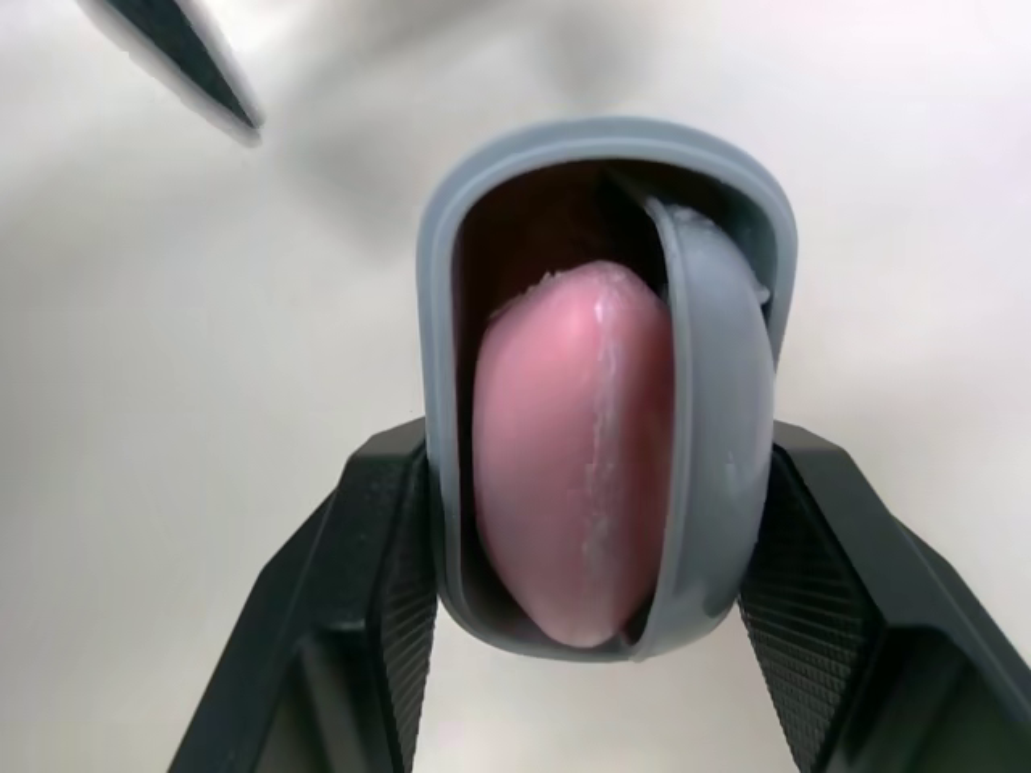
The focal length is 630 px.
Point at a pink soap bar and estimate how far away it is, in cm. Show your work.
Location: (563, 450)
Edges: (561, 642), (580, 267)
Apparent size = sqrt((580 - 561)^2 + (642 - 267)^2) = 375 px
True size ≈ 3.9 cm
Depth = focal length * true size / apparent size = 630 * 3.9 / 375 = 6.6 cm
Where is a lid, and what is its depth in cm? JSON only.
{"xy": [719, 417], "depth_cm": 5.9}
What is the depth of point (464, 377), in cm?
7.2
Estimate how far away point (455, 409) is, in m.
0.07
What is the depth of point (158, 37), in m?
0.12
